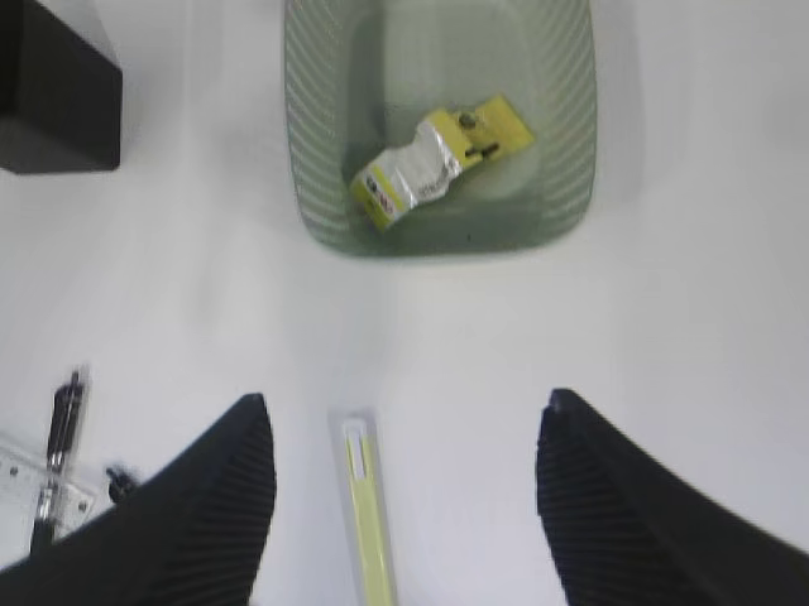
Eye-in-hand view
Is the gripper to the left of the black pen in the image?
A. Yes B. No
B

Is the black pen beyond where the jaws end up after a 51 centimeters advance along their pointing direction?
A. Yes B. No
B

